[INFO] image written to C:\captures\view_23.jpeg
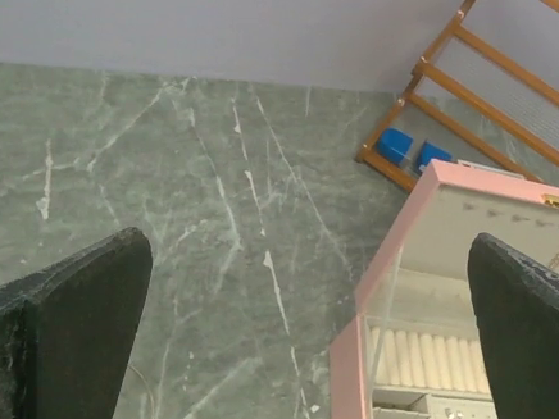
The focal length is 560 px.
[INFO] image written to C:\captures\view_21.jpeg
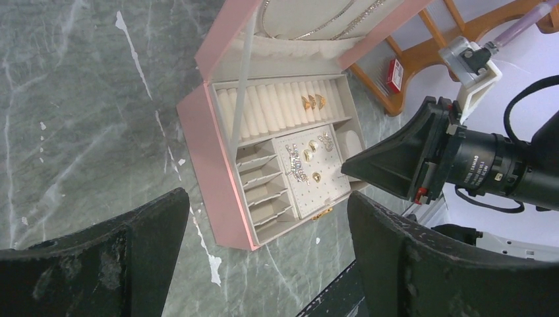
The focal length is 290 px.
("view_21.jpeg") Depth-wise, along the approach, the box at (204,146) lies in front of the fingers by twelve centimetres.
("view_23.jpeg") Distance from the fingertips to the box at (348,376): forty centimetres.
